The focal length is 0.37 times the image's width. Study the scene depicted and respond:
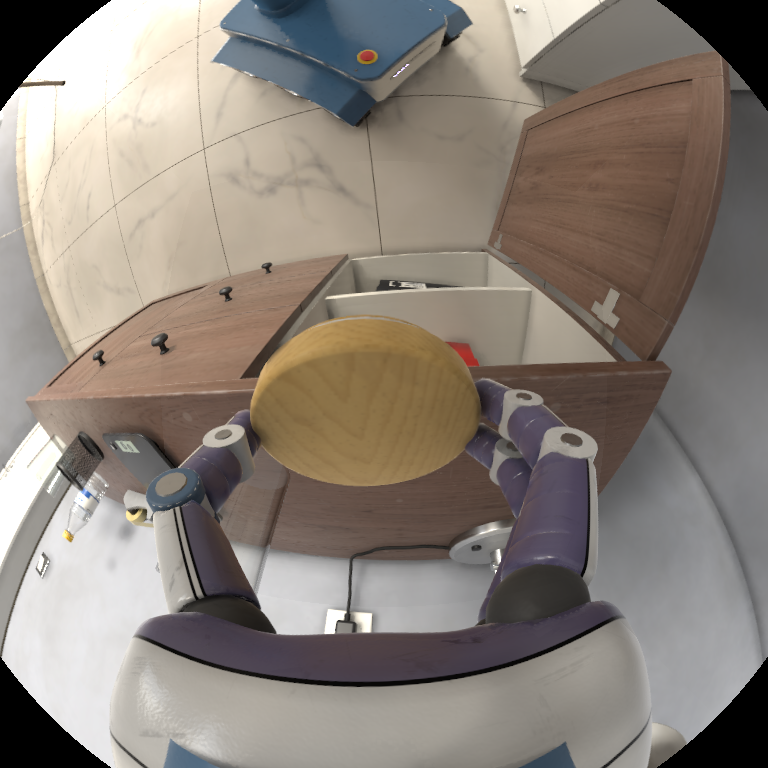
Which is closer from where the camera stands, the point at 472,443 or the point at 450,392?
the point at 450,392

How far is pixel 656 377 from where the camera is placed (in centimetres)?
19.7

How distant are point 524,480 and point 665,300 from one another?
0.966 ft

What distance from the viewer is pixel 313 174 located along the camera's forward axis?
731 millimetres

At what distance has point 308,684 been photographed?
0.017 m

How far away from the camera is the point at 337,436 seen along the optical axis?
11.6 centimetres

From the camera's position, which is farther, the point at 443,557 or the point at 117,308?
the point at 117,308

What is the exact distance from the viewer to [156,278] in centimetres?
94.0

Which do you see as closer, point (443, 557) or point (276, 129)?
point (443, 557)

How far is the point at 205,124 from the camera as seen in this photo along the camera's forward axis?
0.570m

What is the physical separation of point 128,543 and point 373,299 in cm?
93.2

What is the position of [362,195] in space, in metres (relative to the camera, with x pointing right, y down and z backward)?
(-0.069, -0.608, -0.775)

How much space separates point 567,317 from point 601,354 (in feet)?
0.355

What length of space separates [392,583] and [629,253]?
65.2 centimetres

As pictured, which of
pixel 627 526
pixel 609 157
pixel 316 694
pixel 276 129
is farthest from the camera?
pixel 276 129

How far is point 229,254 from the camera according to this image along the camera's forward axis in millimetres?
897

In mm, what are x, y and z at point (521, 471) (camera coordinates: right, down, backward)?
(51, 33, -94)

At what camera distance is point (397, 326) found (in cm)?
9.3

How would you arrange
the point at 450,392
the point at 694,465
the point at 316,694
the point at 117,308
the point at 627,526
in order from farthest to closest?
1. the point at 117,308
2. the point at 694,465
3. the point at 627,526
4. the point at 450,392
5. the point at 316,694

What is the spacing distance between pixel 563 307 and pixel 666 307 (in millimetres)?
225

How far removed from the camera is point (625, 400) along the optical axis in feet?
0.713

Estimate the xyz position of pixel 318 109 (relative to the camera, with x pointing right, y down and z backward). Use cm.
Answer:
(-20.9, -87.7, -58.7)

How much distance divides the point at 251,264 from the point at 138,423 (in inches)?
32.52
